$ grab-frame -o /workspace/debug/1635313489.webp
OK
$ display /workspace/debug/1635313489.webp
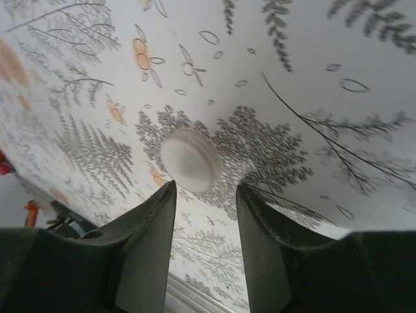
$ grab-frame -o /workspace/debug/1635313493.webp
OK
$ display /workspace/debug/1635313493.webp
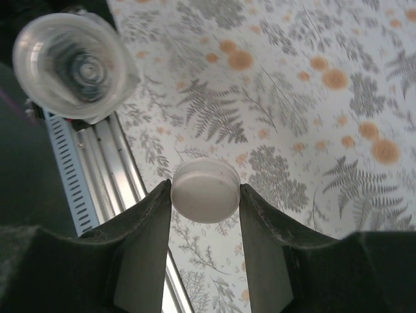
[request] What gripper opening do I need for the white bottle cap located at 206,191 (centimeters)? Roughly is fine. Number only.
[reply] 4
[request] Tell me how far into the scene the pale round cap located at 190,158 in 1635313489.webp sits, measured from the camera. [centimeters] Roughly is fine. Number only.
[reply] 15
